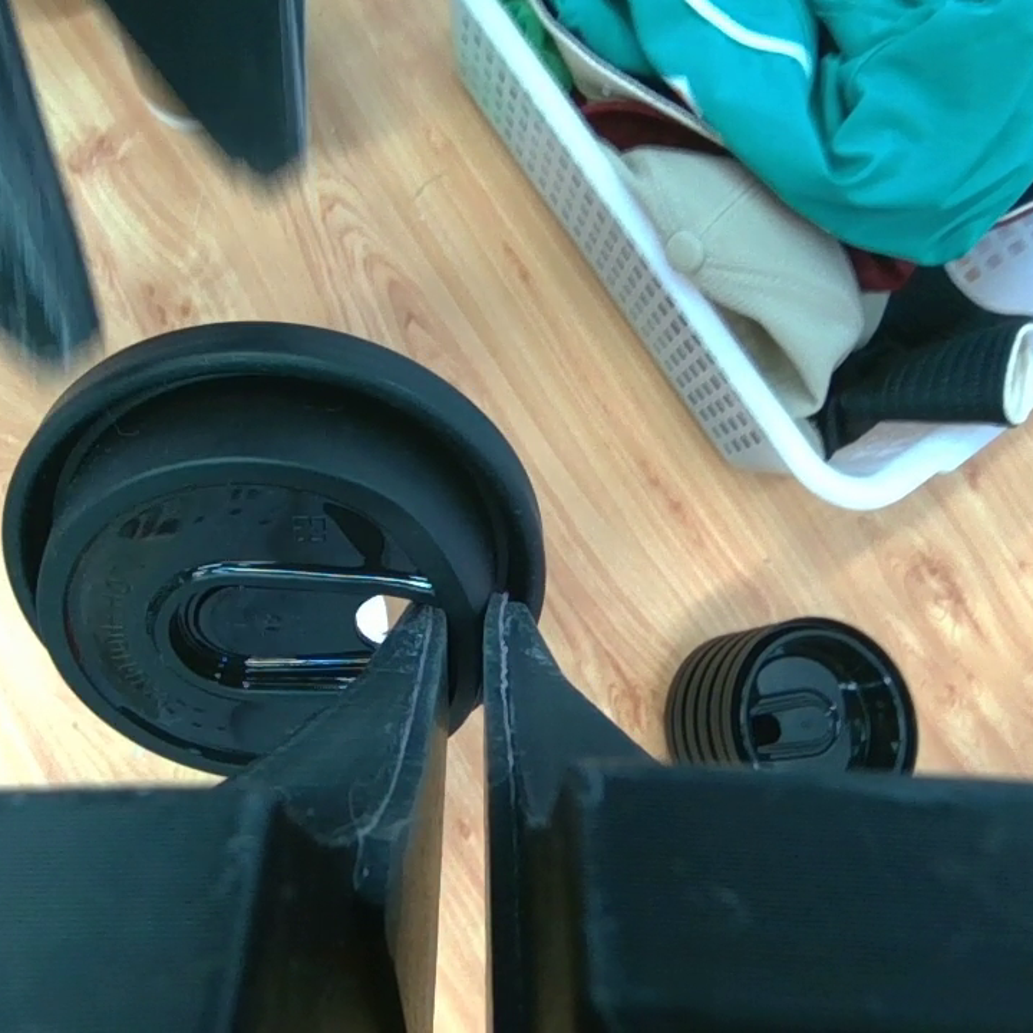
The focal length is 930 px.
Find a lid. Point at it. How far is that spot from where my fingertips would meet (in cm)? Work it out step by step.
Where the fingertips would meet: pixel (456, 620), depth ≈ 14.9 cm
Lid: pixel (244, 538), depth ≈ 13.6 cm
Ahead = object depth - fingertip depth = 13.6 - 14.9 = -1.3 cm
Right of the fingertips ≈ -3.1 cm
Down from the fingertips ≈ -1.3 cm
Total distance = sqrt(ahead^2 + right^2 + down^2) = sqrt((-1.3)^2 + (-3.1)^2 + (-1.3)^2) = 3.6 cm
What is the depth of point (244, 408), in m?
0.13
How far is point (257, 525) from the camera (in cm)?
13.4
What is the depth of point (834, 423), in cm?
42.7
